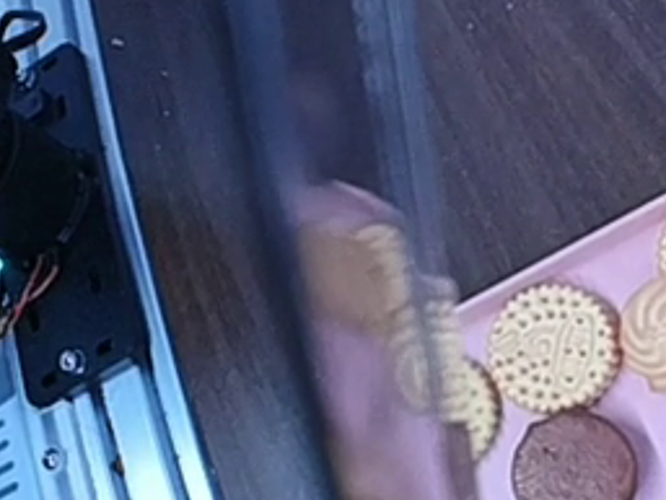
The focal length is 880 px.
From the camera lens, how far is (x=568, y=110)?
13.83 inches

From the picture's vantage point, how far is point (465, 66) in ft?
1.242

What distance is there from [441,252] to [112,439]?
17.3 cm

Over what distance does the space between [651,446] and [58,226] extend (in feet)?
0.936

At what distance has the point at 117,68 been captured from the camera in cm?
46.6

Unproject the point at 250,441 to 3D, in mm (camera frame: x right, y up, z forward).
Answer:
(-35, -78, 358)

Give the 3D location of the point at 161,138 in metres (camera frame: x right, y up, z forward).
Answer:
(-0.086, 0.056, 0.434)

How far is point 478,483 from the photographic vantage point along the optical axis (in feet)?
1.012

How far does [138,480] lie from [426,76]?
0.218m

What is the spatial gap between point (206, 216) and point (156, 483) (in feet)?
0.402

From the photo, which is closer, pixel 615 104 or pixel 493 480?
pixel 493 480

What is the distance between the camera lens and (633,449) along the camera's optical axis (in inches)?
11.00

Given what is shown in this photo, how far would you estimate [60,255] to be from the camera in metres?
0.419

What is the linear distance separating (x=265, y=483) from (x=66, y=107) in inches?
9.34

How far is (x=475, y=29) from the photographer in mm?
384

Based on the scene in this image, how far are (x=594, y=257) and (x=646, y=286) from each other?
29 mm

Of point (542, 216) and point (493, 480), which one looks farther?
point (542, 216)

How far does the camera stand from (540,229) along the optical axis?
0.339 meters

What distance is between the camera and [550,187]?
0.343m

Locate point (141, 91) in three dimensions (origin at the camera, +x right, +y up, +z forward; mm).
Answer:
(-101, 83, 452)
